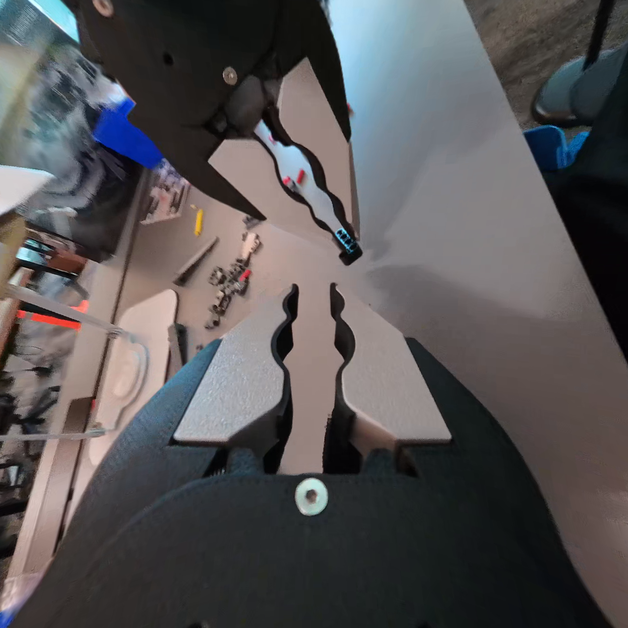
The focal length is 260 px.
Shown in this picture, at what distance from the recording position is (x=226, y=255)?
12.86 inches

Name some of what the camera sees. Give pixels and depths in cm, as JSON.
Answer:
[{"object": "white tray", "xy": [142, 357], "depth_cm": 35.4}, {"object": "black beam", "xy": [349, 244], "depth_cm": 18.0}, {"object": "shoe", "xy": [577, 92], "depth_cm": 28.6}]

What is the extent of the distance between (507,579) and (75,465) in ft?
1.829

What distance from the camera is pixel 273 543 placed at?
43mm

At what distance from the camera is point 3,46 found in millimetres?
439

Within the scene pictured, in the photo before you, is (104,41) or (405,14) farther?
(405,14)

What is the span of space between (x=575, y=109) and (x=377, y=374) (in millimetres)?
413

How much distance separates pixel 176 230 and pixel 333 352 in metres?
0.365

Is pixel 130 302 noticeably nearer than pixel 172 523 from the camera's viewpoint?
No

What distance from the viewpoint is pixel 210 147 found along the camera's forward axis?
0.409 feet

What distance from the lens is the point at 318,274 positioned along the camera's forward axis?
23.4cm

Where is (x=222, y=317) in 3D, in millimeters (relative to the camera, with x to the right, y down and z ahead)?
(-102, 3, 295)

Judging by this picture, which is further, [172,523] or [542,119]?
[542,119]

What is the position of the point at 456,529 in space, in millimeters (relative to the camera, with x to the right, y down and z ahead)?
(24, 37, 45)

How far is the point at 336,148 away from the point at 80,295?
4.240 m

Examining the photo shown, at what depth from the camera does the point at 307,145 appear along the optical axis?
0.137m

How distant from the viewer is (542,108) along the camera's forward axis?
860 millimetres

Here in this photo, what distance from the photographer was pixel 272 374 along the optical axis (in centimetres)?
8.0
